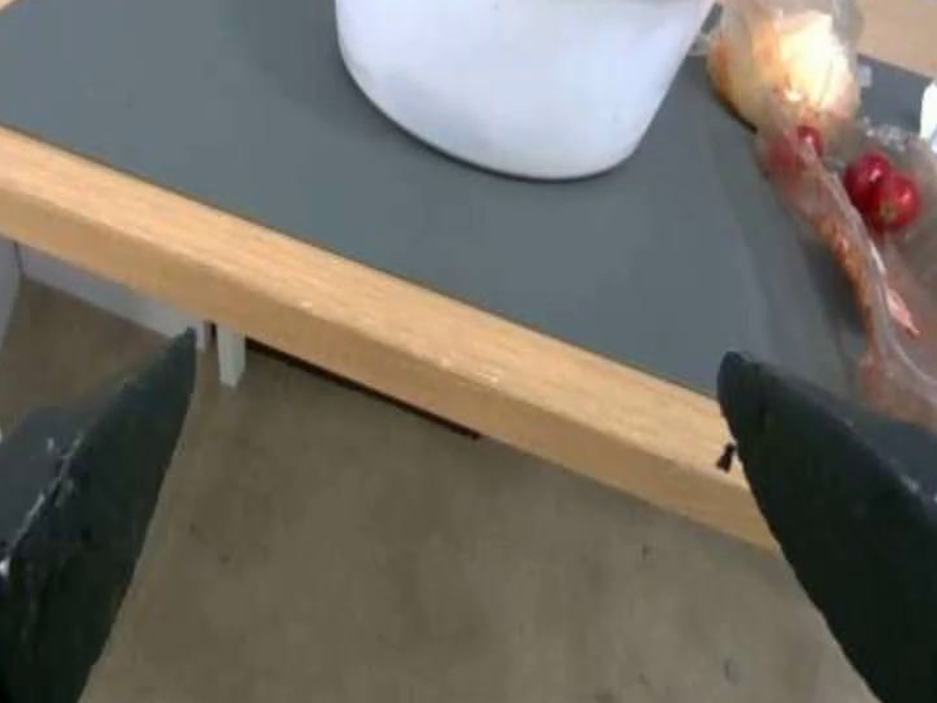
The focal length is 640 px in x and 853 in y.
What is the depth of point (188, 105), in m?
0.309
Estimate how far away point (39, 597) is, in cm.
7.5
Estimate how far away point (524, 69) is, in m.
0.279
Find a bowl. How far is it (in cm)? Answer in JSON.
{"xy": [529, 24], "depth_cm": 26.4}
